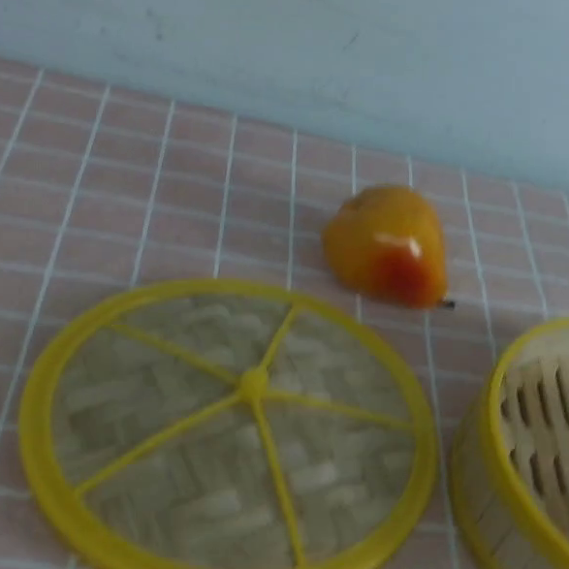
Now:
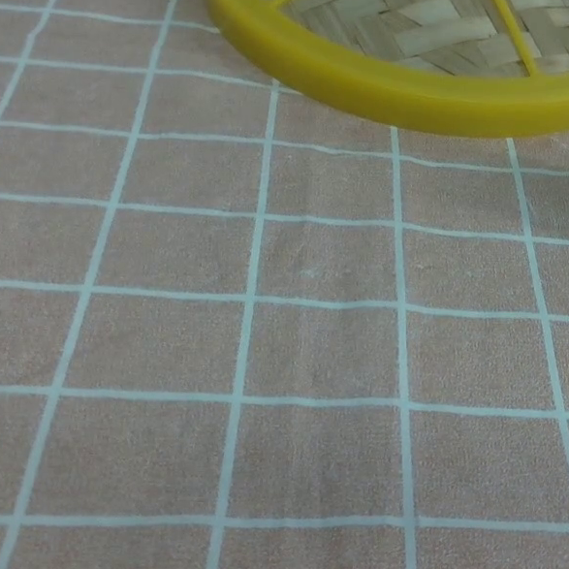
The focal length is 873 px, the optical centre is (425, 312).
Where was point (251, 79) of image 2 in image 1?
[50, 560]
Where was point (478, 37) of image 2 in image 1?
[256, 529]
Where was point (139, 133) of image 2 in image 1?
out of view
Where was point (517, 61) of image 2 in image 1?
[287, 551]
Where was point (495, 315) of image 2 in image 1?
out of view
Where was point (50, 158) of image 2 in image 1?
out of view
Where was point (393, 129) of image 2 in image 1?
out of view
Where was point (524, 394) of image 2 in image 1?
out of view
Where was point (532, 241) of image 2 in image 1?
out of view
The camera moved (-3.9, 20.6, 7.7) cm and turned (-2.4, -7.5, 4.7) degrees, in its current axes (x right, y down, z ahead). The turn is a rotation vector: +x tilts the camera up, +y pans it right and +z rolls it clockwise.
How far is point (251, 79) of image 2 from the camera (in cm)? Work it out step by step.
Match in image 1: (50, 560)
Lens distortion: small
Corrected for the turn = (50, 560) rotated by (2.4, 7.5, -4.7) degrees = (201, 535)
Shift in y = 535 - 79 = 456 px
Pixels from centre = 535 - 312 = 223 px
Depth = (focal length * move down - pixels from centre * move ahead) / shift = (873 * 20.6 - 223 * 7.7) / 456 = (17983.8 - 1717.1) / 456 = 16266.7 / 456 = 35.7 cm
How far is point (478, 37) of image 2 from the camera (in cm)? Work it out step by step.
Match in image 1: (256, 529)
Lens distortion: small
Corrected for the turn = (256, 529) rotated by (2.4, 7.5, -4.7) degrees = (390, 496)
Shift in y = 496 - 37 = 459 px
Pixels from centre = 496 - 312 = 184 px
Depth = (focal length * move down - pixels from centre * move ahead) / shift = (873 * 20.6 - 184 * 7.7) / 459 = (17983.8 - 1416.8) / 459 = 16567 / 459 = 36.1 cm
